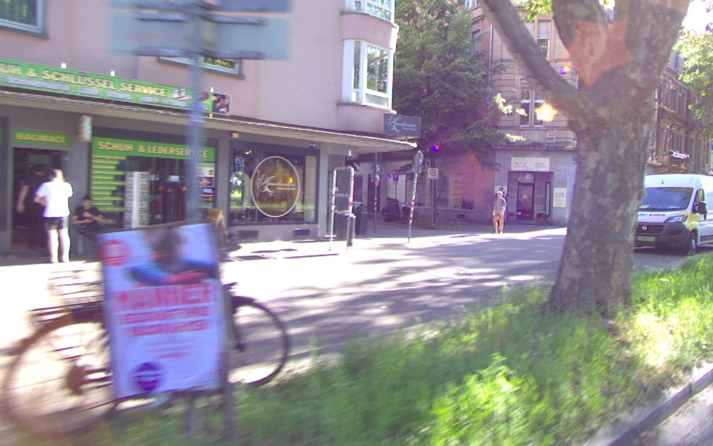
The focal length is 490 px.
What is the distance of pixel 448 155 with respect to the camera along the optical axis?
31.2m

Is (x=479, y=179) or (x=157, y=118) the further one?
(x=479, y=179)

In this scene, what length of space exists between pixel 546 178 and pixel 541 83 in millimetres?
25445

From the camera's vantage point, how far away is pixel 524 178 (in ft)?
107

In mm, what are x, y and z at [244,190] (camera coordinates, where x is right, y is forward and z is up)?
(-4332, 18865, 1218)

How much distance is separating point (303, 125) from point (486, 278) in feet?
25.1

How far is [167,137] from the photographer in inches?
467

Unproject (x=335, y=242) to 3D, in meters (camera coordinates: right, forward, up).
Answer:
(-0.63, 14.51, -0.54)

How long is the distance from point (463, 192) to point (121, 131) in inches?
904

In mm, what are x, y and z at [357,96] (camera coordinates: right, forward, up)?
(35, 15525, 3862)

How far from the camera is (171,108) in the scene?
467 inches

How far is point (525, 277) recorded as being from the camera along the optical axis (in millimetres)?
9781

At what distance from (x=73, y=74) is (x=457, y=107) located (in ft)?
65.3

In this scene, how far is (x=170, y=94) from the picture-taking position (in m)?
11.2

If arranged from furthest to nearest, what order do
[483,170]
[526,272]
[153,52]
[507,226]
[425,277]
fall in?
[483,170]
[507,226]
[526,272]
[425,277]
[153,52]

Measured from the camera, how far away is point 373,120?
1585 centimetres

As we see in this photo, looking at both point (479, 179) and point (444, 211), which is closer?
point (479, 179)

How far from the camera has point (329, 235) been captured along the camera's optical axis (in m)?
15.7

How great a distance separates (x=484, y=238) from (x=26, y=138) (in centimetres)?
1404

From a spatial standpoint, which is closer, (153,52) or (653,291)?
(153,52)

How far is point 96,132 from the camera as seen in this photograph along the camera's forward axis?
10.8m

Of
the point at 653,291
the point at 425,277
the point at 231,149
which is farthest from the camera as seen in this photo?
the point at 231,149

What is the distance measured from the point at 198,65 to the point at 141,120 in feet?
32.5
